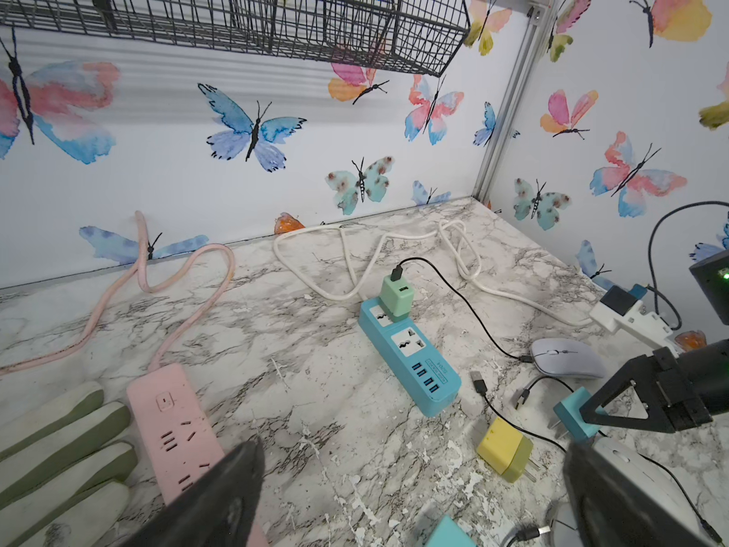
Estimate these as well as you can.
- the blue power strip at <428, 379> breadth: 5.7 centimeters
- the blue power strip at <428, 379> major axis length: 15.8 centimeters
- the blue power strip at <428, 379> z distance from camera: 35.2 centimeters
